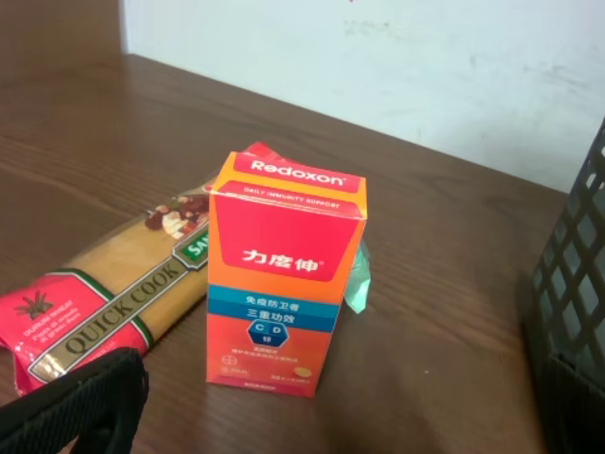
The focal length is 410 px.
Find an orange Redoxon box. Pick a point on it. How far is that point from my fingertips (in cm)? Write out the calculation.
Where the fingertips would meet: at (338, 372), depth: about 9.5 cm
Orange Redoxon box: at (288, 209), depth: about 17.6 cm
Ahead = object depth - fingertip depth = 17.6 - 9.5 = 8.1 cm
Right of the fingertips: about -2.3 cm
Down from the fingertips: about -4.1 cm
Total distance = sqrt(ahead^2 + right^2 + down^2) = sqrt(8.1^2 + (-2.3)^2 + (-4.1)^2) = 9.4 cm
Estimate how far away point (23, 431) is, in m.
0.06
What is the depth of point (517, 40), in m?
0.51
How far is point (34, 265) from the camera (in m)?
0.30
